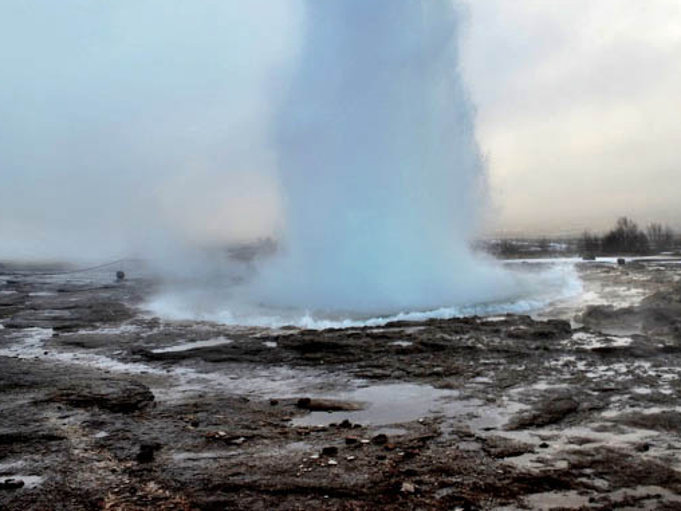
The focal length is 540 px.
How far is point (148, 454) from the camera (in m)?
4.75
